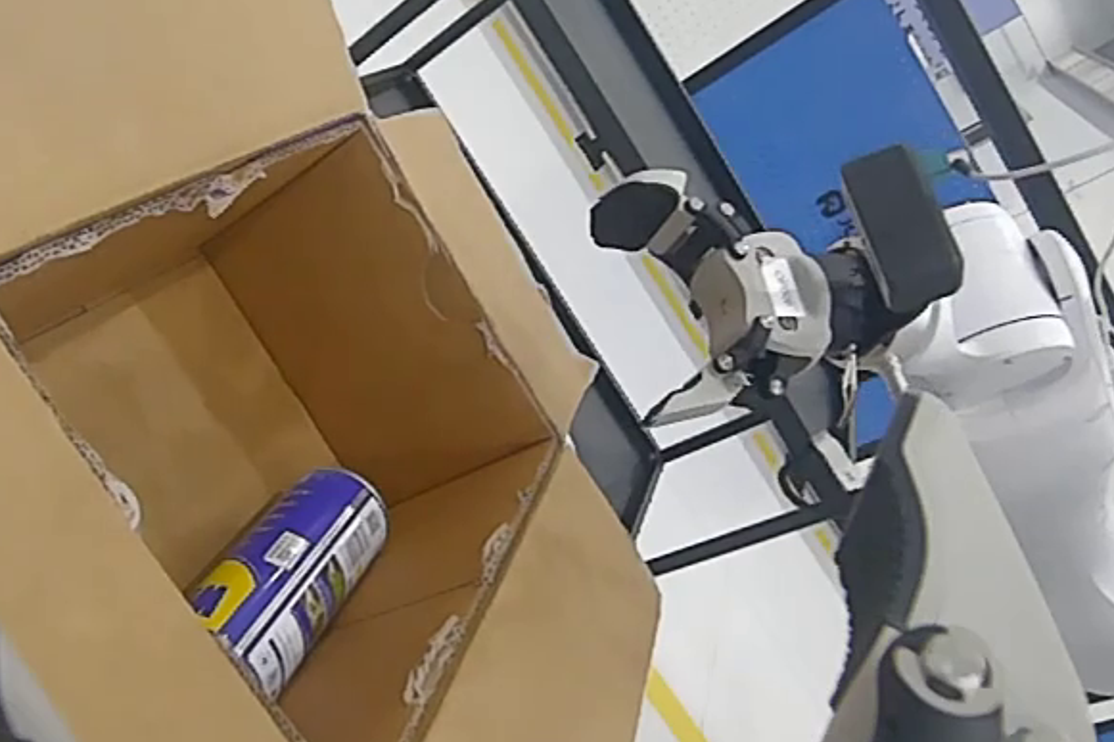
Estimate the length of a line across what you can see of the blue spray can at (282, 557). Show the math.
Real size ≈ 6.4 cm
Edges: (250, 527), (339, 611)
Size in the image = √((339 - 250)² + (611 - 527)²) = 122 px
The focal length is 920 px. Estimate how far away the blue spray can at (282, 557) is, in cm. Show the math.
Distance from the camera = focal length × real size / size in the image = 920 × 6.4 / 122 = 48.3 cm
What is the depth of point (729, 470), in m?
3.003
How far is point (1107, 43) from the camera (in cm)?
537.1
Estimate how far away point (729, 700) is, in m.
2.369
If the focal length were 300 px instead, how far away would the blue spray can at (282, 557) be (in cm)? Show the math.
Distance from the camera = focal length × real size / size in the image = 300 × 6.4 / 122 = 15.7 cm
